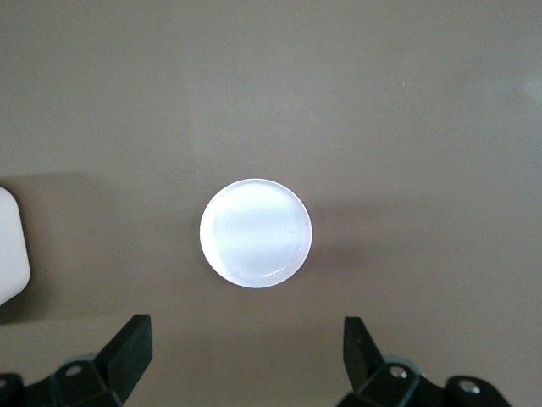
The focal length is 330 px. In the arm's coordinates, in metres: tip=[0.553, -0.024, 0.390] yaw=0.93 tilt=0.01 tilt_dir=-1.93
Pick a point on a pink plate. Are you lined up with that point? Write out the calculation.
Pink plate: pixel (255, 233)
Going straight down, the gripper lands at: (267, 212)
Error right in the image ~ -0.020 m
Error up in the image ~ -0.036 m
Image right, in the arm's axes = (cos(yaw), sin(yaw)) = (cos(0.93), sin(0.93)) = (0.598, 0.802)
Image up, in the arm's axes = (-sin(yaw), cos(yaw)) = (-0.802, 0.598)
Move = error right * image right + error up * image up = -0.020 * (0.598, 0.802) + (-0.036) * (-0.802, 0.598) = (0.017, -0.038) m
Target = tip + move = (0.553, -0.024) + (0.017, -0.038) = (0.570, -0.062) m
Length of the move = sqrt(0.017**2 + (-0.038)**2) = 0.042 m
Lined up (within 0.02 m)? 0.042 >= 0.02, so no
